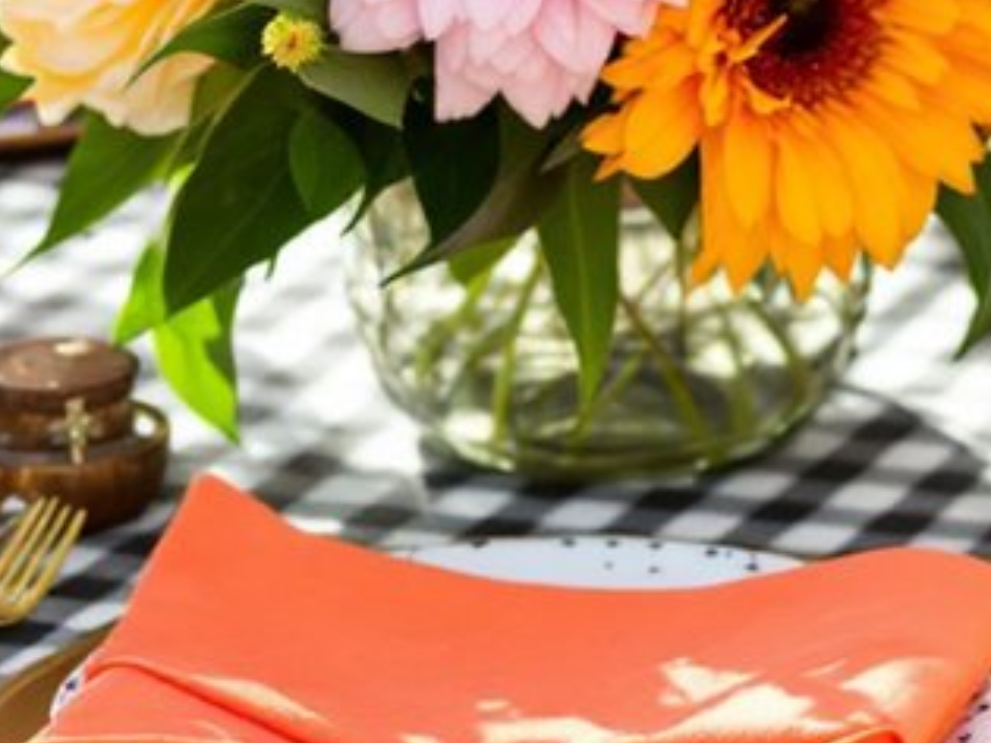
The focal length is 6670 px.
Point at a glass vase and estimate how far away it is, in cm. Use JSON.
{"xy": [649, 369], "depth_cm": 217.6}
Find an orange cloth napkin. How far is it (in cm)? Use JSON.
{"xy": [511, 684], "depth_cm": 193.2}
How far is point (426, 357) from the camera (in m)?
2.16
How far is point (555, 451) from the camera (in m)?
2.15
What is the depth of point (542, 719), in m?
1.91
